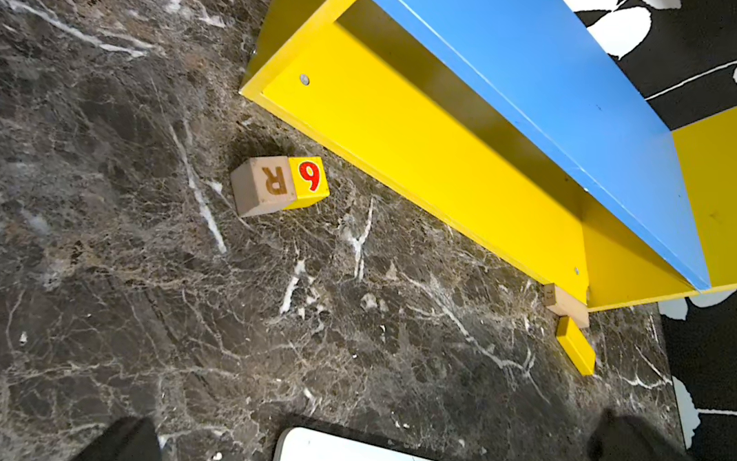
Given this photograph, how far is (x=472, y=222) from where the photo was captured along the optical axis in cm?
47.5

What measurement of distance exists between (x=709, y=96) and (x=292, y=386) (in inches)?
28.13

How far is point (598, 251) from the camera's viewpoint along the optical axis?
0.605 meters

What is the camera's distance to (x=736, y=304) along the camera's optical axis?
2.561ft

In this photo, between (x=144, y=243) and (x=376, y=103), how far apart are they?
233mm

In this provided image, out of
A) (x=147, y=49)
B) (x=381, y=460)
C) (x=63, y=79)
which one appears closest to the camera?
(x=63, y=79)

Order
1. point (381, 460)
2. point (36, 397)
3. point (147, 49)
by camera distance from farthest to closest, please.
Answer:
point (381, 460), point (147, 49), point (36, 397)

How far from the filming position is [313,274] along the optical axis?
0.342 metres

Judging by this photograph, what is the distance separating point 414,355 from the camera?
1.274 feet

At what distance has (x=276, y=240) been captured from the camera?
1.074 feet

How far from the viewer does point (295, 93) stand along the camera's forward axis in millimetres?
357

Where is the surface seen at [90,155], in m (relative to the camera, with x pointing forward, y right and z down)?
(0.260, -0.156, -0.040)

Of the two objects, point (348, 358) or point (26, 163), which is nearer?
point (26, 163)

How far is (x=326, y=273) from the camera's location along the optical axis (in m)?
0.349

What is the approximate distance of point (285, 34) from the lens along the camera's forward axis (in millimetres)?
298

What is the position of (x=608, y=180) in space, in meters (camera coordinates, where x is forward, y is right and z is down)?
(0.389, 0.205, -0.041)

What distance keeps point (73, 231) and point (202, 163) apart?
3.28 inches

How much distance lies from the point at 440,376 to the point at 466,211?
0.153 metres

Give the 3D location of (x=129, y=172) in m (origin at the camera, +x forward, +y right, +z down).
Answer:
(0.272, -0.140, -0.033)

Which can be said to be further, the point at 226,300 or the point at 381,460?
the point at 381,460

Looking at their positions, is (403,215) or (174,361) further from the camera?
(403,215)

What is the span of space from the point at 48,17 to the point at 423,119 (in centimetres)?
31.4

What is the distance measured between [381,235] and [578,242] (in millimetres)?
349
